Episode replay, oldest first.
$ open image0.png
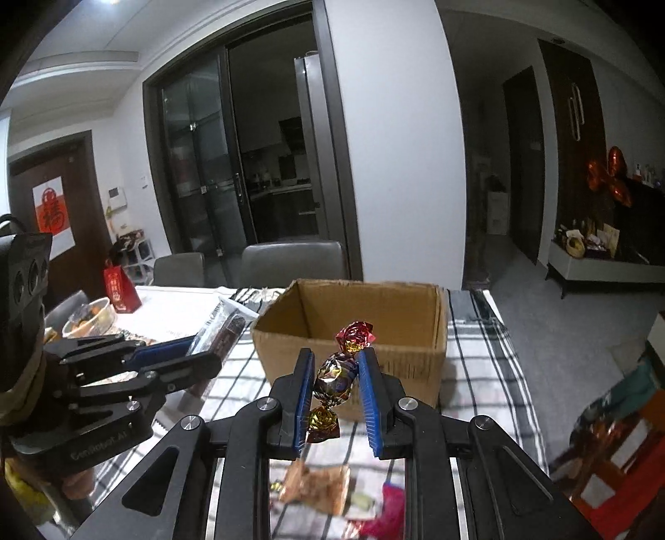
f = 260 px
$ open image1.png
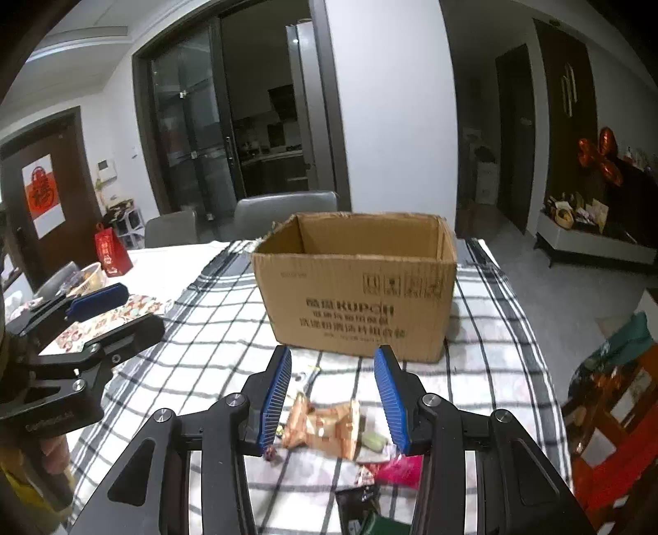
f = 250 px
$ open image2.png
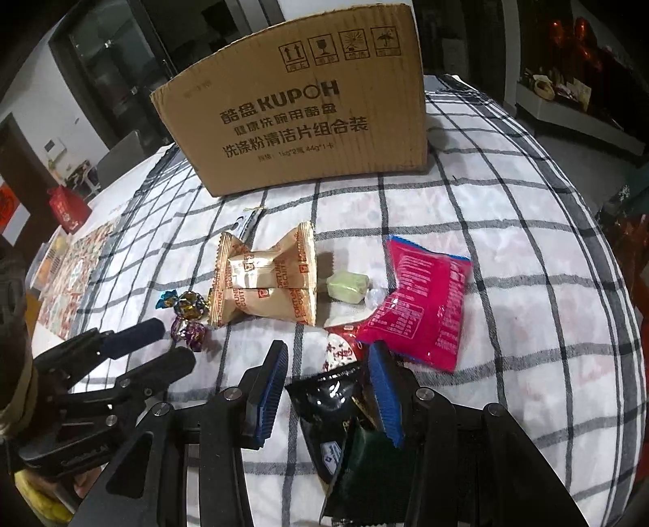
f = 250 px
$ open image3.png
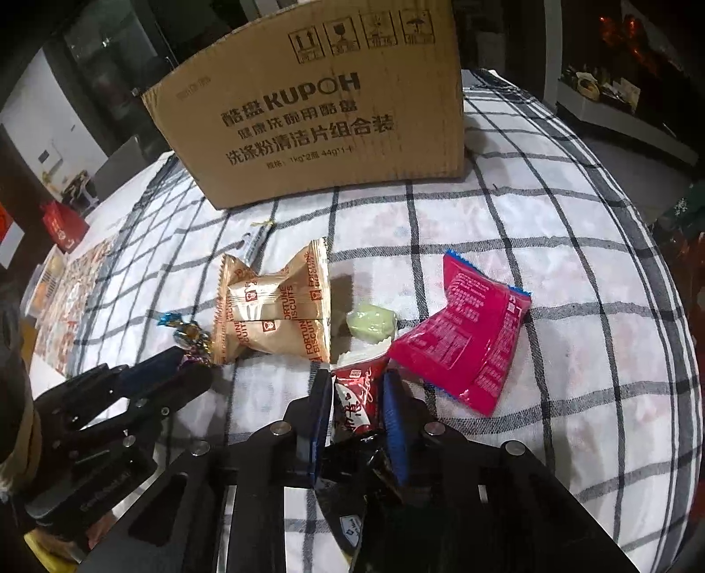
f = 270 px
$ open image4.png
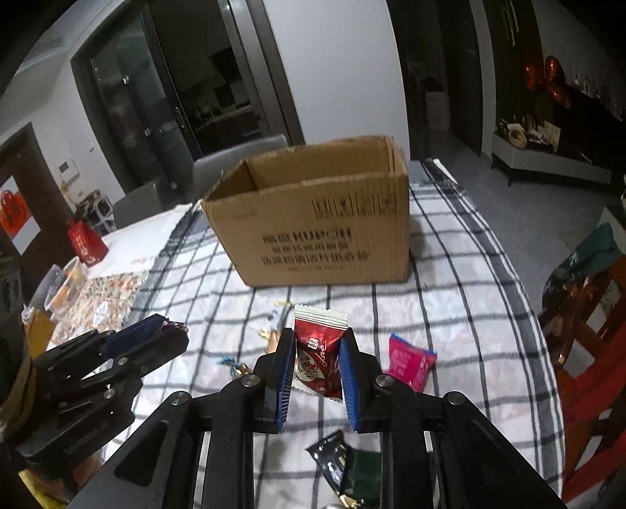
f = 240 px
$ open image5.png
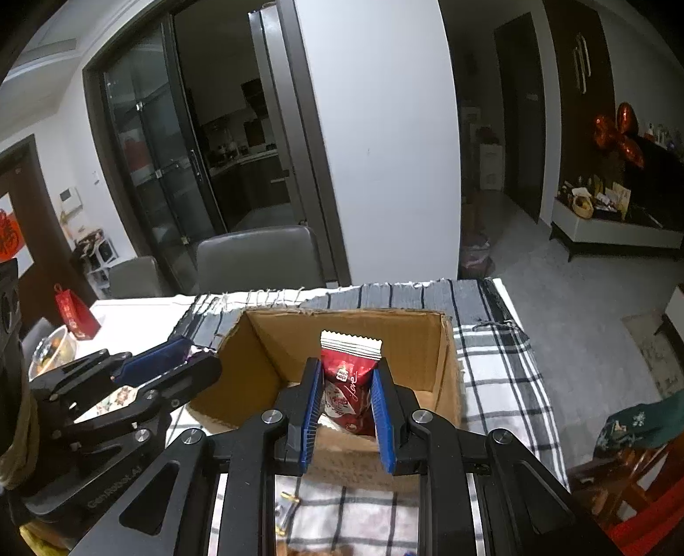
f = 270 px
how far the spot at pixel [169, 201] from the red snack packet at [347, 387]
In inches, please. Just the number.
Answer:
73.2
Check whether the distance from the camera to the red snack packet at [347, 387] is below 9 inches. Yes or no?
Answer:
yes
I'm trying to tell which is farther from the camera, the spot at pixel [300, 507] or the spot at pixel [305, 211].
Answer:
spot at pixel [305, 211]
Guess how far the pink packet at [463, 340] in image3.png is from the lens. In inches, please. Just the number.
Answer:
4.4
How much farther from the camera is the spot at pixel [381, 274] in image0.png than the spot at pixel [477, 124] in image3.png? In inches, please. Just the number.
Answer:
49.8
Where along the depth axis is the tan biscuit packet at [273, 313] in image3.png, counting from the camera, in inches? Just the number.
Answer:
5.1
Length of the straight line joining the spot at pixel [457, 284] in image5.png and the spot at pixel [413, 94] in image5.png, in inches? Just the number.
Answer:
34.5
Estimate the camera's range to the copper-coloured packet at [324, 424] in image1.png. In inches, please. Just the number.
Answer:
8.9
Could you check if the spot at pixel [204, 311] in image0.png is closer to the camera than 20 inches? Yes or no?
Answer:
no
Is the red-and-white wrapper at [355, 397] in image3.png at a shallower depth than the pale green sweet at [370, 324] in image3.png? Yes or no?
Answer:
yes
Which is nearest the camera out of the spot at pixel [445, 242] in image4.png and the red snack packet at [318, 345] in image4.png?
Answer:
red snack packet at [318, 345] in image4.png
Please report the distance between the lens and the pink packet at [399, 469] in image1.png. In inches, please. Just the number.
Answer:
7.3
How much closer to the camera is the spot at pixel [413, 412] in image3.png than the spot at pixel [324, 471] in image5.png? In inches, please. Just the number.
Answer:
4.3
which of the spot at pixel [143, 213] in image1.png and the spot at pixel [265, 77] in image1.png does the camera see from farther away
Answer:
spot at pixel [265, 77] in image1.png
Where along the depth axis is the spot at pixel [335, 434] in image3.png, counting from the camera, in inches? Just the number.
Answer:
3.9
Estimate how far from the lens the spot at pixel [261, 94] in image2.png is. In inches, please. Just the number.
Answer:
5.9
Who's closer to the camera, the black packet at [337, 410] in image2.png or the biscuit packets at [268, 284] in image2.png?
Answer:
black packet
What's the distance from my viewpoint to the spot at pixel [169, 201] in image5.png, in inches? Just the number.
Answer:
57.8
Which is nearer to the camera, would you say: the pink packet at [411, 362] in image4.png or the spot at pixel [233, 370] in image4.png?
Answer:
pink packet at [411, 362] in image4.png
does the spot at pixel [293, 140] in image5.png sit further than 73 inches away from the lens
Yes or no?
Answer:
no
